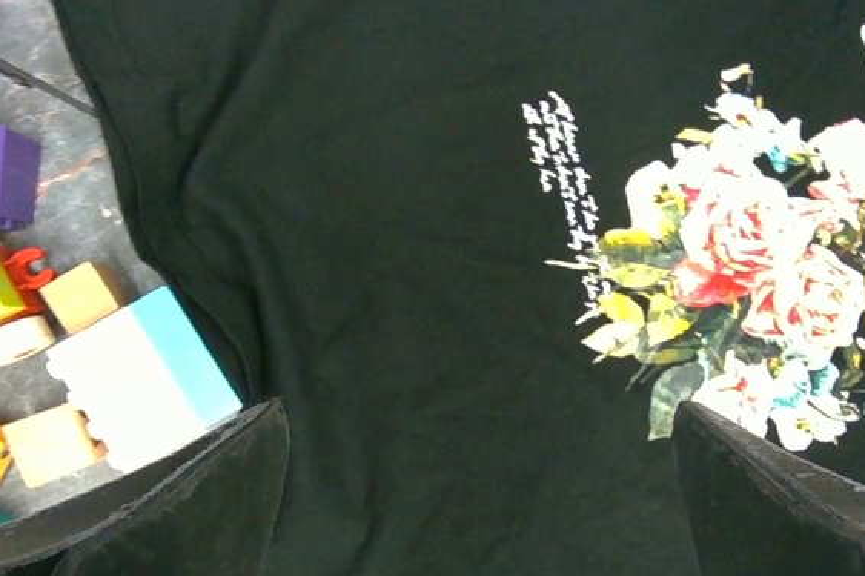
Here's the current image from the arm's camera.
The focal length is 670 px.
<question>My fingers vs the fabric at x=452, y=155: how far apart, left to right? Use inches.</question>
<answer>I'd say 0.6 inches to the left.</answer>
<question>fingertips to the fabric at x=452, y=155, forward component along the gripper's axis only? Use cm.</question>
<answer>About 20.5 centimeters along the axis.</answer>
